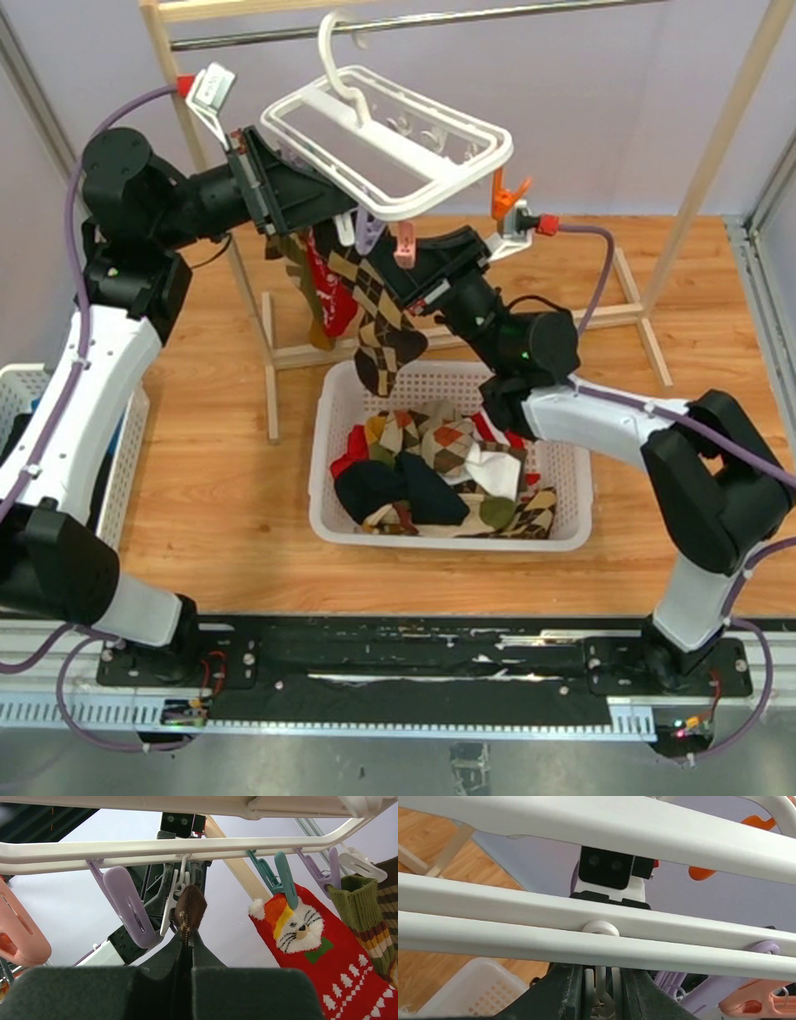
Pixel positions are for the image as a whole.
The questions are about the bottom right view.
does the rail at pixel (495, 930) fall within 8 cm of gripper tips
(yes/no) Yes.
